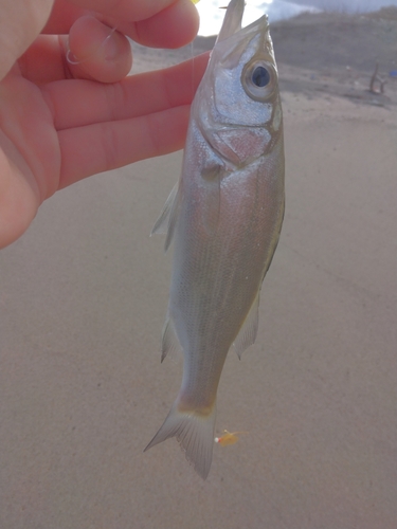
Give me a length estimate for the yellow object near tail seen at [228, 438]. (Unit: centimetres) approx. 1.3 cm
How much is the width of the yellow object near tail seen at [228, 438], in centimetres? approx. 0.6 cm
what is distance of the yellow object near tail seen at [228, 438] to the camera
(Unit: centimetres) approx. 24.0 cm
